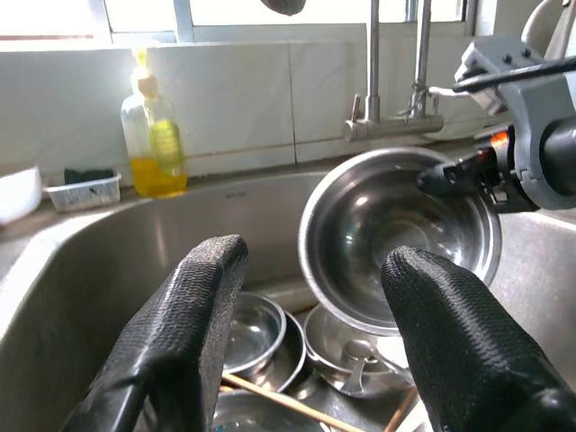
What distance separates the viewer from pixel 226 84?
55.2cm

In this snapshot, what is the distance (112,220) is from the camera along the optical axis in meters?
0.440

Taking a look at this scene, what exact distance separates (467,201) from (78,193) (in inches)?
16.70

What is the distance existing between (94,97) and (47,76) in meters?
0.056

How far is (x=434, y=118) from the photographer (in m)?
0.568

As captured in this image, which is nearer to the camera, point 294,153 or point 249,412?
point 249,412

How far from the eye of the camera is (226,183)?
0.544 metres

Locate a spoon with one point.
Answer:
(359,362)

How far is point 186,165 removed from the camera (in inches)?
22.15

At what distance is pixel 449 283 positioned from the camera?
0.243ft

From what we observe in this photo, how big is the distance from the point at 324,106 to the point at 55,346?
50.5 cm

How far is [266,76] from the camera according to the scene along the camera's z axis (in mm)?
571

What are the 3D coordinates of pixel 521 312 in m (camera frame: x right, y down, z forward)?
(0.240, 0.098, 0.371)

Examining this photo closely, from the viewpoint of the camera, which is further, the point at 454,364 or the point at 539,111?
the point at 539,111

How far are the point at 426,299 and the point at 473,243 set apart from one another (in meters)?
0.251

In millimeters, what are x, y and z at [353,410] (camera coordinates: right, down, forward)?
(70, 209, 392)

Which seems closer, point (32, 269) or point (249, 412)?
point (32, 269)

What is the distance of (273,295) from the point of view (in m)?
0.576
